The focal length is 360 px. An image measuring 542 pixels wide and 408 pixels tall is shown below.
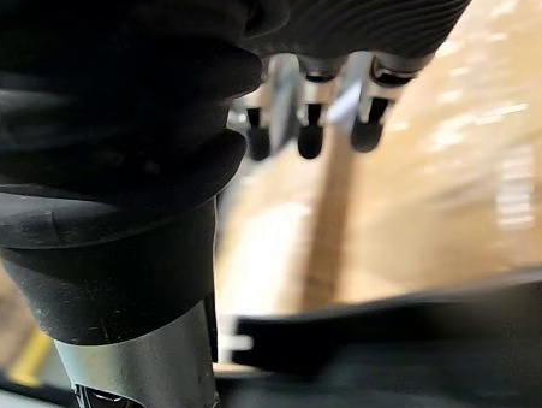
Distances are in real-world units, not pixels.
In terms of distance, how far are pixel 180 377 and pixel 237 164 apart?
0.167 ft

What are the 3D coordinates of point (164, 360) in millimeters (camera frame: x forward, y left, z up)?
(79, 23, -34)

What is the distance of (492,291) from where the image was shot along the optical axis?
0.134 metres

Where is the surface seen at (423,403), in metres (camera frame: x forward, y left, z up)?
(0.167, -0.068, -0.090)

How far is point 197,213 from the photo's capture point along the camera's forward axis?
6.9cm

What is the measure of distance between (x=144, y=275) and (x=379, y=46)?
0.076m

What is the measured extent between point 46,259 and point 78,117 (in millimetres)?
27

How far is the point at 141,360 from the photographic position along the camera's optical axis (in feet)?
0.249

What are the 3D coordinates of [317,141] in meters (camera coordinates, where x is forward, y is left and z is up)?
(0.168, -0.022, 0.029)

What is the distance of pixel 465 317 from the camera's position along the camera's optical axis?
5.93 inches

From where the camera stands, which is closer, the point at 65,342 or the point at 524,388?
the point at 65,342

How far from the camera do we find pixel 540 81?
0.195 meters

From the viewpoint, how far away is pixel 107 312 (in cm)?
6.8

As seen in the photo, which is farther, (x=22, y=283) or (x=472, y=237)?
(x=472, y=237)

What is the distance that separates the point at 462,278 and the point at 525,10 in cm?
16.6

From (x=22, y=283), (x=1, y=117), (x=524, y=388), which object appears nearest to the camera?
(x=1, y=117)

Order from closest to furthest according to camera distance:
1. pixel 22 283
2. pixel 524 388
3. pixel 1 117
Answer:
pixel 1 117
pixel 22 283
pixel 524 388

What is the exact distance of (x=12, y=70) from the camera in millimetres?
45

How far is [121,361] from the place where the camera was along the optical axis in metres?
0.074

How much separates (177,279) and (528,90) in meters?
0.214

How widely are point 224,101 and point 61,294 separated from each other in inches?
1.77

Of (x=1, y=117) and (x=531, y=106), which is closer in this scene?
(x=1, y=117)

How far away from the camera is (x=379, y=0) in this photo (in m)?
0.071
